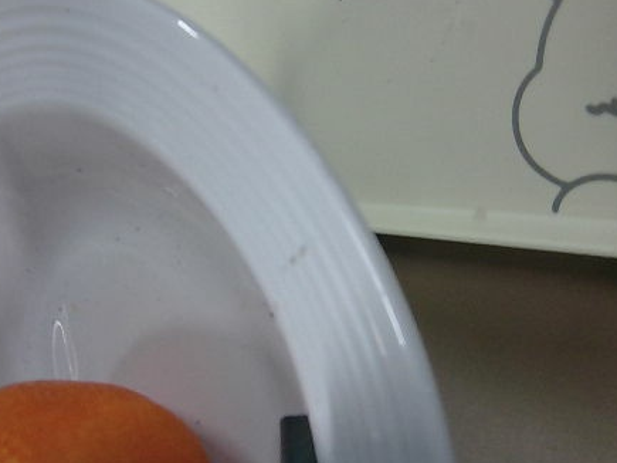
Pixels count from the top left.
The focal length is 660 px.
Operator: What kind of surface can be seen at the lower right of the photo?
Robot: It is a plain, brownish-grey surface.
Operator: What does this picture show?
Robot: A close-up of a white dish with a ridged rim and a rounded orange object in it, beside a pale, flat item with a grey line drawing on it.
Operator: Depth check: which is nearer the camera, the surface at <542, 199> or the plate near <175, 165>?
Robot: plate near <175, 165>
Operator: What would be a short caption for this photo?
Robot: Orange object in a white dish
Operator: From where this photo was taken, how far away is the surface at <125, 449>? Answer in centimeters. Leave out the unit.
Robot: 15.8
